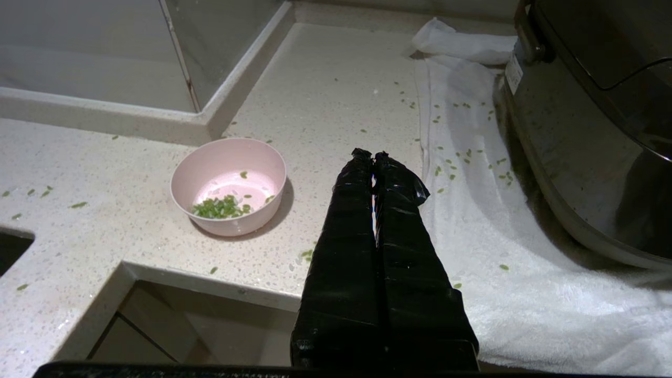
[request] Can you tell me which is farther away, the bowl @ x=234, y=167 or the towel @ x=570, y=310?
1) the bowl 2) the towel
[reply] 1
